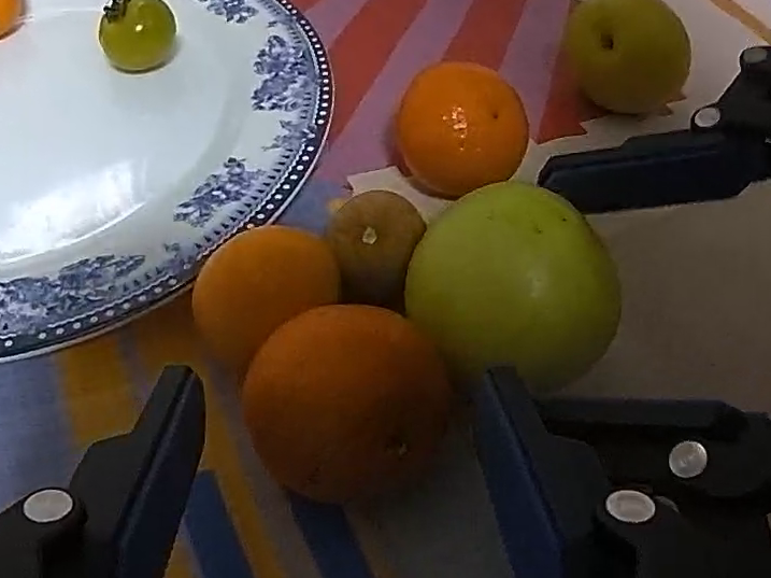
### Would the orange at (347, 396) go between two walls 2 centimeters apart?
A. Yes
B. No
B. No

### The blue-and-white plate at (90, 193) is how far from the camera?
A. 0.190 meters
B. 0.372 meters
A. 0.190 meters

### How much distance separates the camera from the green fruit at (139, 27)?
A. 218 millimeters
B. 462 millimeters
A. 218 millimeters

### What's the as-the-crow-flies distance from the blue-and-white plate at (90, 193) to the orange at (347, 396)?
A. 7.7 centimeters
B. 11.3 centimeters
B. 11.3 centimeters

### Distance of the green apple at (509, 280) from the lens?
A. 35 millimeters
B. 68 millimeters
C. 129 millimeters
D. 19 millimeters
C. 129 millimeters

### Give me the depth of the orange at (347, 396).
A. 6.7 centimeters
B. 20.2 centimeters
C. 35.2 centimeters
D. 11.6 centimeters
D. 11.6 centimeters

